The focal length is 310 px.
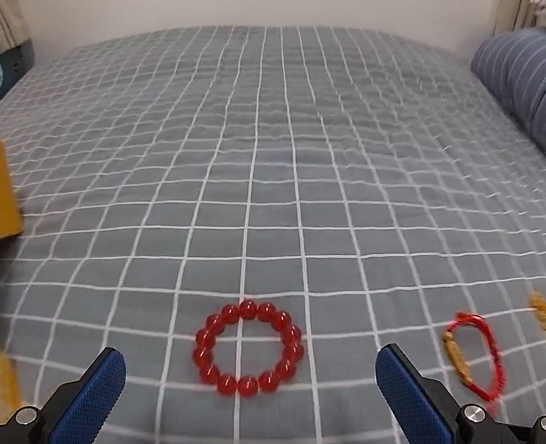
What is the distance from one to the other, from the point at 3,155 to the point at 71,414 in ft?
1.170

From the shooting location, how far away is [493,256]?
0.886 feet

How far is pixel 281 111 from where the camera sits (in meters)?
0.481

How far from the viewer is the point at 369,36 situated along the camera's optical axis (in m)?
0.776

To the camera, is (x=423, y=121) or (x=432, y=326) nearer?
(x=432, y=326)

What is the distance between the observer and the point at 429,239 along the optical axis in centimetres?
28.4

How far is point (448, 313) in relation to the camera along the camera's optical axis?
0.218m

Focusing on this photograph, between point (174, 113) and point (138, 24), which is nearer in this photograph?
point (174, 113)

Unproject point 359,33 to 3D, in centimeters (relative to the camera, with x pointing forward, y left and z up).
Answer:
(78.7, -26.4, 57.3)

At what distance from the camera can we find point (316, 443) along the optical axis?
14.7 cm

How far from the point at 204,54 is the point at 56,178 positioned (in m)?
0.498

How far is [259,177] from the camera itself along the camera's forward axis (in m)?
0.346

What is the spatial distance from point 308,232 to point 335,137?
206mm

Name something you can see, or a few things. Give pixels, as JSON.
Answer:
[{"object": "red bead bracelet", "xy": [248, 349]}]

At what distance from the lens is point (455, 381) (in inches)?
6.85

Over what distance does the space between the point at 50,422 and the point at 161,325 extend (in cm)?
15.4

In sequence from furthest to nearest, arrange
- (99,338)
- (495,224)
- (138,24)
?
(138,24), (495,224), (99,338)

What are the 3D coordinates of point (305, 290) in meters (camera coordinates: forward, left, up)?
(0.233, -0.025, -0.052)
